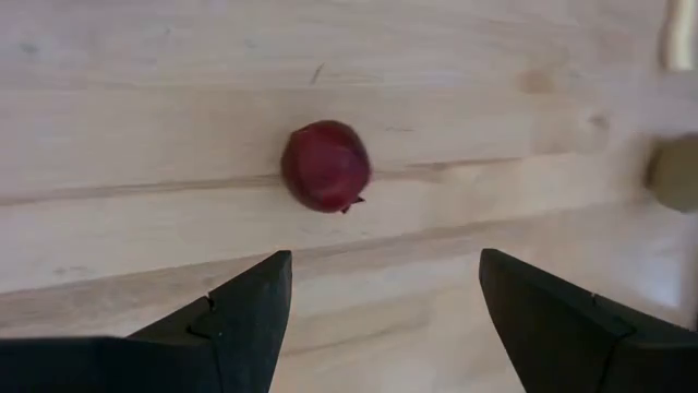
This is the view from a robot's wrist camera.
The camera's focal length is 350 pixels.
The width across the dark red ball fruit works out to 5 centimeters.
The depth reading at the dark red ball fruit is 17 centimeters.
